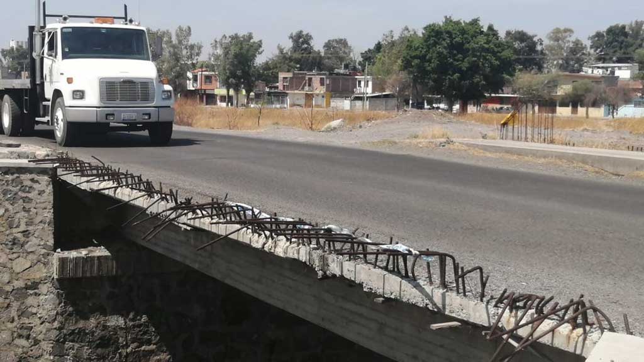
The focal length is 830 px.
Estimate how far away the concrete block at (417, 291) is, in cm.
469.5
